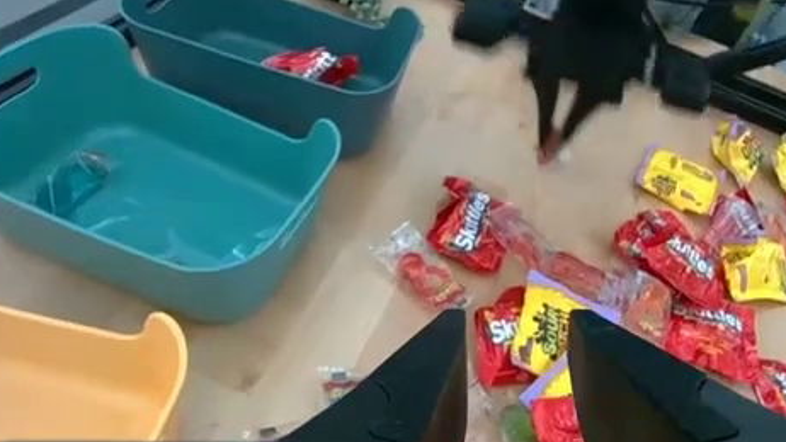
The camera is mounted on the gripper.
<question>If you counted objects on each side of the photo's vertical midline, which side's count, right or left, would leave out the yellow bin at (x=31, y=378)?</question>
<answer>right</answer>
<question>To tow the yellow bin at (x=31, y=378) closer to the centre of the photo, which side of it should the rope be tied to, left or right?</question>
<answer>right</answer>
